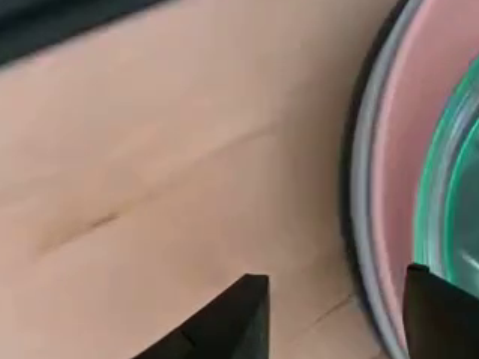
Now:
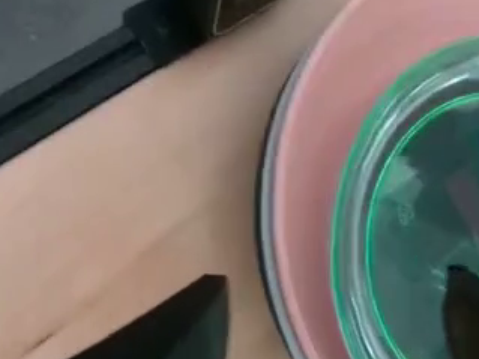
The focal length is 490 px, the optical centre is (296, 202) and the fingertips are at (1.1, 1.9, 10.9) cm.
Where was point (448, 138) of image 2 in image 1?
out of view
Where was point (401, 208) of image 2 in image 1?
out of view
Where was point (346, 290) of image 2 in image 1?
[424, 229]
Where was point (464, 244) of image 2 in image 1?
out of view
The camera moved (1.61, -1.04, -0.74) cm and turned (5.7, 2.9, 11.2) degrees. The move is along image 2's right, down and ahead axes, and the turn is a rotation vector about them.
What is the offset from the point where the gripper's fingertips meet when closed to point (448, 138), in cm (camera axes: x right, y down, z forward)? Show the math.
Same point in image 1: out of view, so can't triangulate
Estimated depth ≈ 18.2 cm
Right of the camera = (x - centre x) * depth / focal length = (448 - 296) * 18.2 / 490 = 5.6 cm
Down from the camera = (y - centre y) * depth / focal length = (138 - 202) * 18.2 / 490 = -2.4 cm
From the fingertips = (right, down, depth) - fingertips = (5.6, -2.4, 18.2) - (1.1, 1.9, 10.9) = (4.5, -4.3, 7.3) cm
Is that point where the fingertips would close? no
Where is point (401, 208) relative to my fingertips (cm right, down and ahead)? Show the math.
Same point in image 1: out of view, so can't triangulate
Estimated depth ≈ 17.3 cm
Right of the camera = (x - centre x) * depth / focal length = (401 - 296) * 17.3 / 490 = 3.7 cm
Down from the camera = (y - centre y) * depth / focal length = (208 - 202) * 17.3 / 490 = 0.2 cm
From the fingertips = (right, down, depth) - fingertips = (3.7, 0.2, 17.3) - (1.1, 1.9, 10.9) = (2.6, -1.7, 6.4) cm
Is that point where the fingertips would close? no
